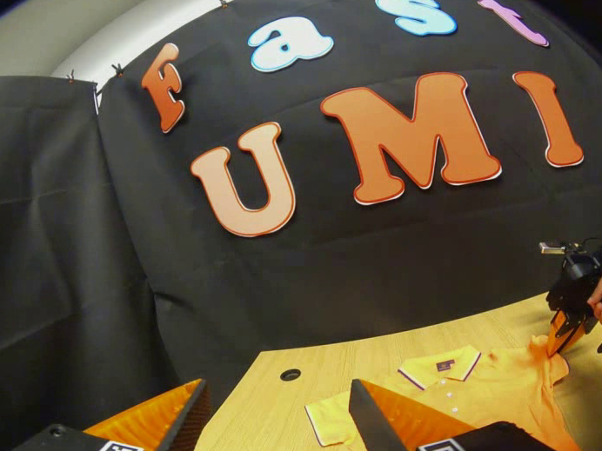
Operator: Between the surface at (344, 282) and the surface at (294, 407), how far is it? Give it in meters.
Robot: approximately 0.386 meters
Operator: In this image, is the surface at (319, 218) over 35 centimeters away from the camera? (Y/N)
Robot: Y
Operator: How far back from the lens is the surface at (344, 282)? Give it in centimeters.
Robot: approximately 72.5 centimeters
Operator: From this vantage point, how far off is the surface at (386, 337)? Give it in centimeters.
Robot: approximately 69.7 centimeters
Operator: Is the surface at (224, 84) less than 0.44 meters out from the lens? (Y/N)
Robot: N
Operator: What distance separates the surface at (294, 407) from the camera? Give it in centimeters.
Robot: approximately 47.4 centimeters
